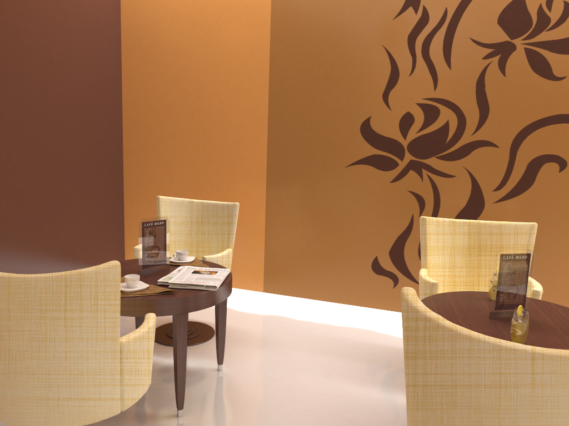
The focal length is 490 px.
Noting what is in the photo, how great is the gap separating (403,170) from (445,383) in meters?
2.67

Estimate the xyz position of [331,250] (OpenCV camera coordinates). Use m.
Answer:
(0.40, 0.32, 4.22)

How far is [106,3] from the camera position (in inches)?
175

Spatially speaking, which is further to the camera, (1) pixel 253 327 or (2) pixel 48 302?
(1) pixel 253 327

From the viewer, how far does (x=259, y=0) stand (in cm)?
415

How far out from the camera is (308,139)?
4160mm

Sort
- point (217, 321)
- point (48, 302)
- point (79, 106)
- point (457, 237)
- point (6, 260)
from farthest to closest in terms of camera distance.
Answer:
point (79, 106) → point (6, 260) → point (457, 237) → point (217, 321) → point (48, 302)

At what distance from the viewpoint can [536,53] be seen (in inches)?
138

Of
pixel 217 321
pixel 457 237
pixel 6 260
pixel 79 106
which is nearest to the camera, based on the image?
pixel 217 321

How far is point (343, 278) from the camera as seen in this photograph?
421 cm

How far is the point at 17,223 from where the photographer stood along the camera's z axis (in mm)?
3702

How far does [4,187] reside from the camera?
3.57 meters

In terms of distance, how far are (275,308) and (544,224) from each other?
227 centimetres

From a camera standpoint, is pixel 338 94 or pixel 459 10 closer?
pixel 459 10

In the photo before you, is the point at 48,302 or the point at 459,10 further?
the point at 459,10

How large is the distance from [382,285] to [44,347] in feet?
9.36

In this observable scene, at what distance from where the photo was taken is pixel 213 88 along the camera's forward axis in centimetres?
440

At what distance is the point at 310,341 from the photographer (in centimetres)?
369

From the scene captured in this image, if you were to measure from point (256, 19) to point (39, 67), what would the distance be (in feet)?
5.82

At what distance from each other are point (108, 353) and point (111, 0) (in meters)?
3.68

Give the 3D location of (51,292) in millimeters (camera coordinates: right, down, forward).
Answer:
(-834, 286, 1768)

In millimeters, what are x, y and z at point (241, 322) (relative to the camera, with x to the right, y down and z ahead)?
(-351, 894, 4016)

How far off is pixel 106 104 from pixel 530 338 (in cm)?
394
